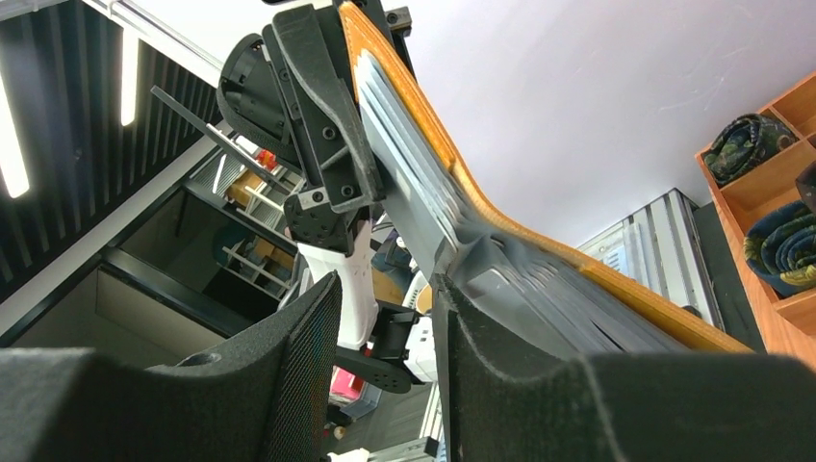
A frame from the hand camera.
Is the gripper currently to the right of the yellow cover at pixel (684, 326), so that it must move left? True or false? false
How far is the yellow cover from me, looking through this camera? 109 mm
